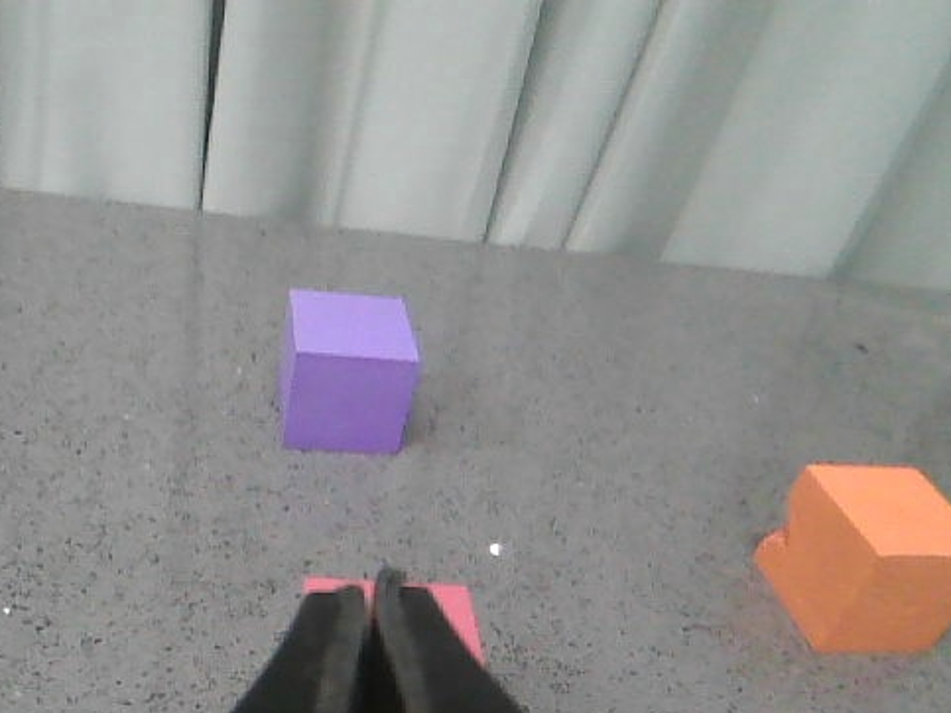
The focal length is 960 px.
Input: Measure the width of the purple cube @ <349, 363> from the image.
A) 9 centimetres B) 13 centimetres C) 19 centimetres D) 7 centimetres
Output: D
